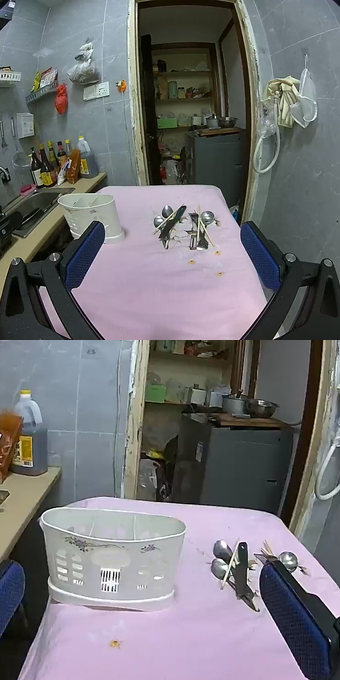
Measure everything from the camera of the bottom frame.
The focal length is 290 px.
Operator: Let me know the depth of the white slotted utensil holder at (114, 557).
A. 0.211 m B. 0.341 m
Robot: B. 0.341 m
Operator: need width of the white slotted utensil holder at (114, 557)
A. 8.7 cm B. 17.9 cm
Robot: B. 17.9 cm
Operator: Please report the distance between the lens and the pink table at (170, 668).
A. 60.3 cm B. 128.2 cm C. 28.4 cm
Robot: C. 28.4 cm
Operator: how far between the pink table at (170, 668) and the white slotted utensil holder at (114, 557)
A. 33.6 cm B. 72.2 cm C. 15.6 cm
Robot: C. 15.6 cm
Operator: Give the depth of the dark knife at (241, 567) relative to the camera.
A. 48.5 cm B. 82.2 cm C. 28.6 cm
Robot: A. 48.5 cm
